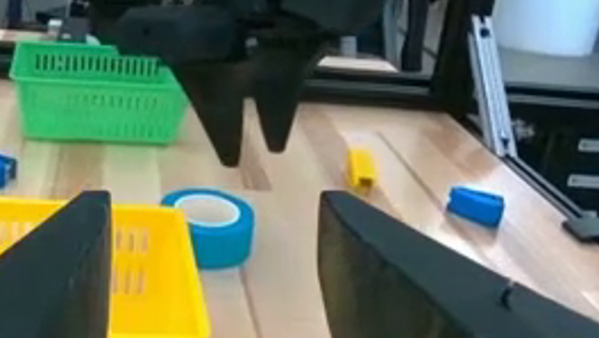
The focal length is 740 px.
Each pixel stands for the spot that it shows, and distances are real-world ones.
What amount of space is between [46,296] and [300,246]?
0.450 m

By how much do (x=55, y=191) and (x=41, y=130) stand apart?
97 millimetres

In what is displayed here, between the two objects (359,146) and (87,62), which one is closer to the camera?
(87,62)

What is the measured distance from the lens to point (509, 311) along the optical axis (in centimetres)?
7.5

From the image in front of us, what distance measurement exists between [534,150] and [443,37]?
17.0 cm

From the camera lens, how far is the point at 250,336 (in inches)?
16.40

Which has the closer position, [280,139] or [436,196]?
[280,139]

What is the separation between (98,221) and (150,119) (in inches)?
20.42

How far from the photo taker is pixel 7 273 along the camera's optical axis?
0.073 meters

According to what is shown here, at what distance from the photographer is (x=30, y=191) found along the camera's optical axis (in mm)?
506

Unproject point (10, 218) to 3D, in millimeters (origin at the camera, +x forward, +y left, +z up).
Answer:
(373, 152, -27)

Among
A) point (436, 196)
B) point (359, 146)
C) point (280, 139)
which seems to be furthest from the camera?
point (359, 146)

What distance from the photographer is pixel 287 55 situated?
46.9 cm

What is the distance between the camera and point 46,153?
0.568m

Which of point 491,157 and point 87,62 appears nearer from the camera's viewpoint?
point 87,62

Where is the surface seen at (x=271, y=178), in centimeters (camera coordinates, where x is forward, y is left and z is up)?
(60.3, 2.5, -0.7)

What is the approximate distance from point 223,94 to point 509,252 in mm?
247

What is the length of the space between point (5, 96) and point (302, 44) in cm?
34.2

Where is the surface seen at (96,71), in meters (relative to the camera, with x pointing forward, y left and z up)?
(0.647, 0.185, 0.088)

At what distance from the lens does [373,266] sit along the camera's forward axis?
3.56 inches

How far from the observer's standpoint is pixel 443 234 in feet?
1.872

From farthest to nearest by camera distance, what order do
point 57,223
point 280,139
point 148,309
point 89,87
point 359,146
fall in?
point 359,146 > point 89,87 > point 280,139 > point 148,309 > point 57,223

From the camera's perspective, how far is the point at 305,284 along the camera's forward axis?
1.559 feet
